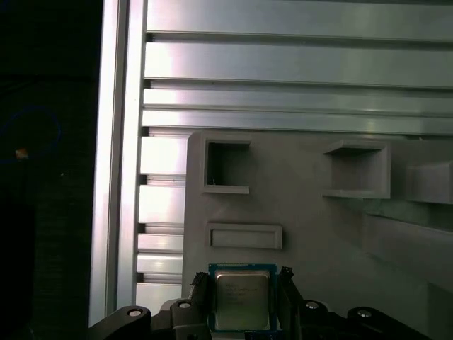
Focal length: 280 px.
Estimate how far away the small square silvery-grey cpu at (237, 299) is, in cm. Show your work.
True size ≈ 2.7 cm
Edges: (216, 299), (269, 299)
Size in pixels = 269 − 216 = 53 px
Depth = focal length × true size ÷ size in pixels = 280 × 2.7 ÷ 53 = 14.3 cm
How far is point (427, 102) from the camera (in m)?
0.23
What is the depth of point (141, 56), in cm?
23.3
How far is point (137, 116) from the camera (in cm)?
23.2
